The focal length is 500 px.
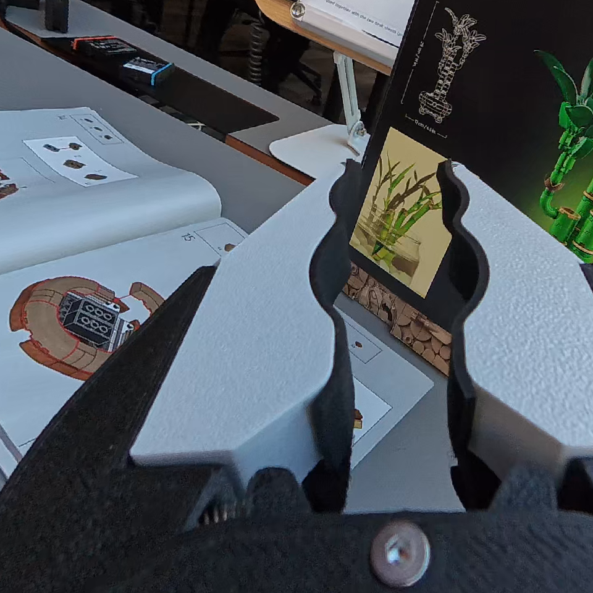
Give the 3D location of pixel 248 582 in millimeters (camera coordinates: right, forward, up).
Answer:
(-3, 56, -27)

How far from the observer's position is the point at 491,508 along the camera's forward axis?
5.9cm

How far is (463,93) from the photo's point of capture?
236 mm

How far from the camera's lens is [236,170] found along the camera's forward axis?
1.458 feet

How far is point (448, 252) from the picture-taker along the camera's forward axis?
0.275 meters

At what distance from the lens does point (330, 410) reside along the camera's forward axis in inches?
3.00

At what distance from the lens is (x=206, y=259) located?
0.339 m

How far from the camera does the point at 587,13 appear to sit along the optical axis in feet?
0.598

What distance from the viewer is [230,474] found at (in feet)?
0.234

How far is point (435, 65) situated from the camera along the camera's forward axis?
24.2 cm
